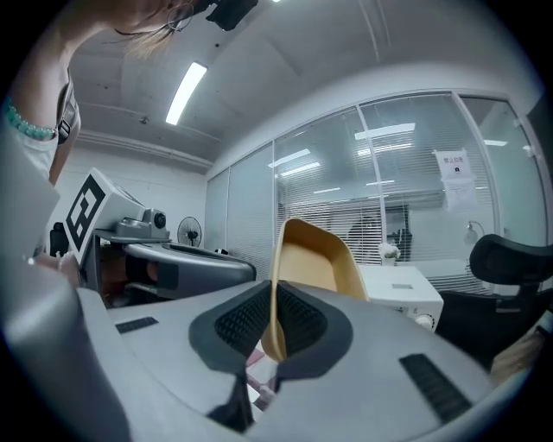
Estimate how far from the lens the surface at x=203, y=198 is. 288 centimeters
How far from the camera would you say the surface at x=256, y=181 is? 175 centimeters
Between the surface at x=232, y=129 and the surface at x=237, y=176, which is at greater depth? the surface at x=232, y=129
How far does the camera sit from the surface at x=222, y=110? 204 centimeters
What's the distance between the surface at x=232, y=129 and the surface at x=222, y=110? 46 centimeters
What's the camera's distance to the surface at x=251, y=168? 186 centimeters
